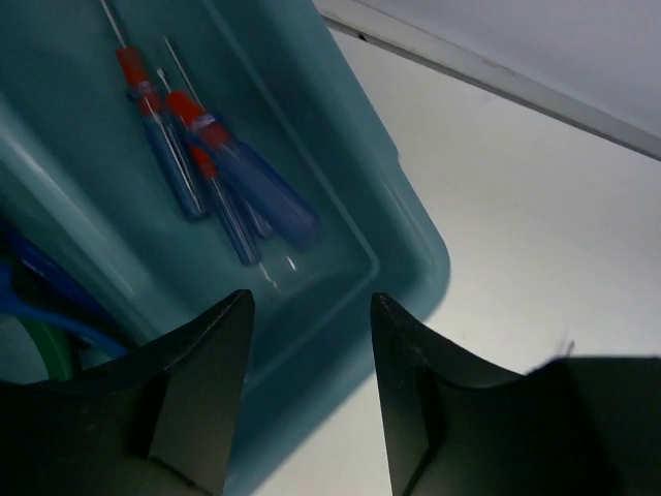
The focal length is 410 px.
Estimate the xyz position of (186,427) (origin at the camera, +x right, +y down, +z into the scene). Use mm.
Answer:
(-28, 34, 79)

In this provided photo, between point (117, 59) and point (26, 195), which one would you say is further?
point (117, 59)

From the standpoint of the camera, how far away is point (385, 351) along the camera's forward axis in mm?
113

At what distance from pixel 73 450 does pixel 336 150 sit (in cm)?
18.0

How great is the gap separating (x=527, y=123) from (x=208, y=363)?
375 millimetres

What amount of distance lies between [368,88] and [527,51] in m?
0.15

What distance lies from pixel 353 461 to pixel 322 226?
0.19 metres

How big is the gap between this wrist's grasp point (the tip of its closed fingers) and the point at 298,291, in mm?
119

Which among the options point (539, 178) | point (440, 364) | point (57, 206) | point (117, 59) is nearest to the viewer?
point (440, 364)

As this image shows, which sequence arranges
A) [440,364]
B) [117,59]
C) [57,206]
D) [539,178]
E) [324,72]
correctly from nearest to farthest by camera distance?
[440,364] → [57,206] → [324,72] → [117,59] → [539,178]

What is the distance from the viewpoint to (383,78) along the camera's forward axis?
0.30m

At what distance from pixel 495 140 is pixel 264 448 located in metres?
0.31

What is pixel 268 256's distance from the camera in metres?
0.26

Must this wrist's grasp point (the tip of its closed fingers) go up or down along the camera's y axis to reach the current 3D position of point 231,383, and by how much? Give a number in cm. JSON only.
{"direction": "down", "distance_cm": 2.0}

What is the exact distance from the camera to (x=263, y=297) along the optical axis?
10.27 inches

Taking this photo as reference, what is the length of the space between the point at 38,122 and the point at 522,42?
346mm

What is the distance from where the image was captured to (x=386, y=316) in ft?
0.38

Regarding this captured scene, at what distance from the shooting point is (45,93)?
207 mm

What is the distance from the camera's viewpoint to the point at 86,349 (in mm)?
220

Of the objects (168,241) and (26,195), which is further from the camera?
(168,241)

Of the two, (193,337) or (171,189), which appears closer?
(193,337)

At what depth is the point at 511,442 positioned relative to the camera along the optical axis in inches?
1.77

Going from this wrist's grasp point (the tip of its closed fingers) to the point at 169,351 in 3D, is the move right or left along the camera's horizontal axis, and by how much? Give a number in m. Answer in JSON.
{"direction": "left", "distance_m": 0.029}

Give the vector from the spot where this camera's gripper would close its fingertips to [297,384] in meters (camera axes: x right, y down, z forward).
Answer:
(-0.009, 0.049, 0.055)

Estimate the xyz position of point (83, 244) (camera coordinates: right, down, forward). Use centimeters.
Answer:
(-10.0, -0.4, 16.5)

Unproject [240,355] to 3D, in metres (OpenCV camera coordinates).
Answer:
(-0.027, 0.032, 0.126)

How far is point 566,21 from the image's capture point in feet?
0.96
